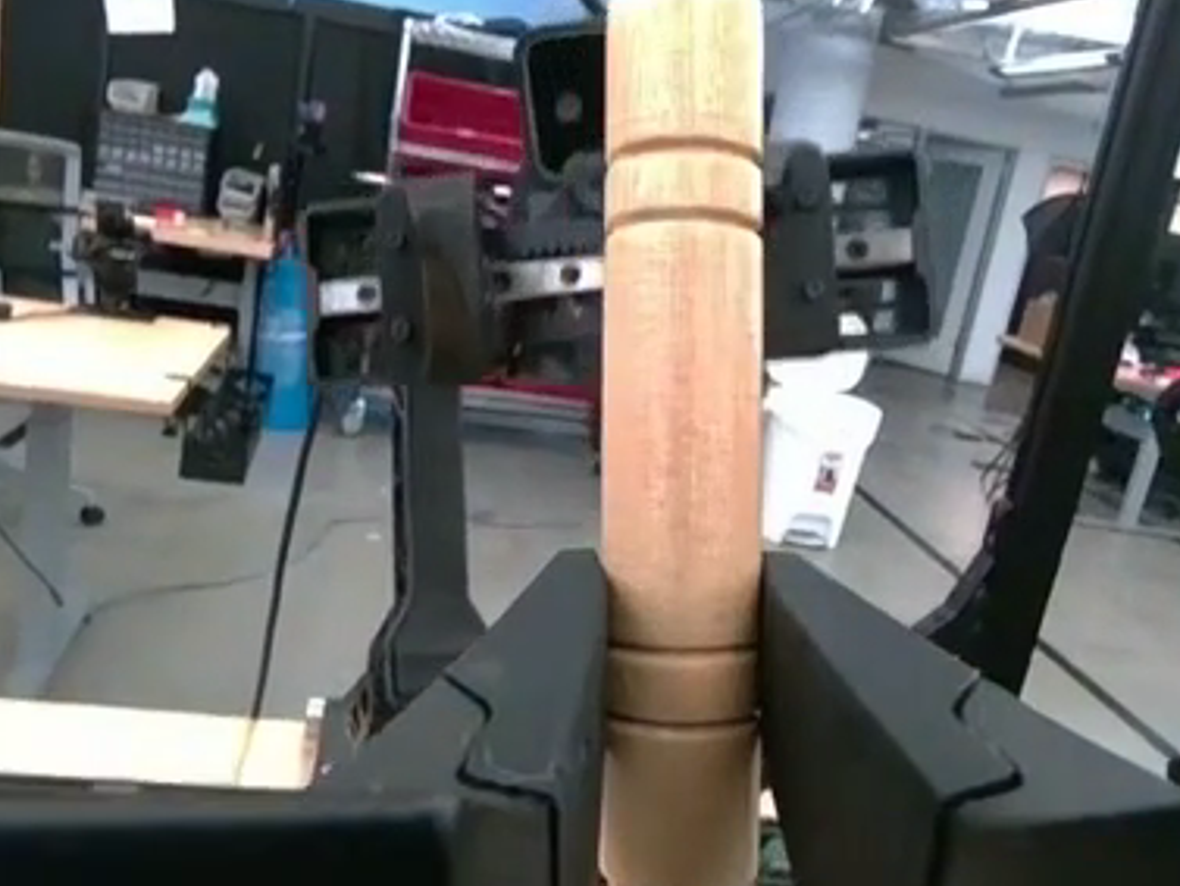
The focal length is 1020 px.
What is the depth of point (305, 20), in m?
4.446
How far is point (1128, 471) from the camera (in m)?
5.325
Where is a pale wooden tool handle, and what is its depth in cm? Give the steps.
Location: (683, 123)
Opposite edges: (602, 432), (758, 434)
Size in the image = √((758 − 602)² + (434 − 432)²) = 156 px
True size ≈ 1.5 cm
Depth = focal length × true size / size in the image = 1020 × 1.5 / 156 = 9.8 cm
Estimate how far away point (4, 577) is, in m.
2.675
